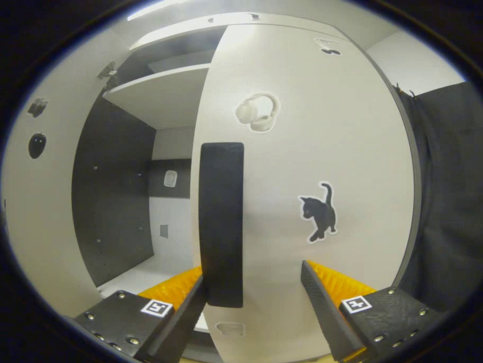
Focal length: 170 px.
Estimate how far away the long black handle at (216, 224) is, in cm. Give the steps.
Physical size: about 2.9 cm
Edge pixels: (198, 224), (242, 224)
Apparent size = 242 - 198 = 44 px
Depth = focal length * physical size / apparent size = 170 * 2.9 / 44 = 11.2 cm
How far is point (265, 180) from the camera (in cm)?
13.6
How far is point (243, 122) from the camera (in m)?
0.135
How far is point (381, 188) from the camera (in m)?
0.137
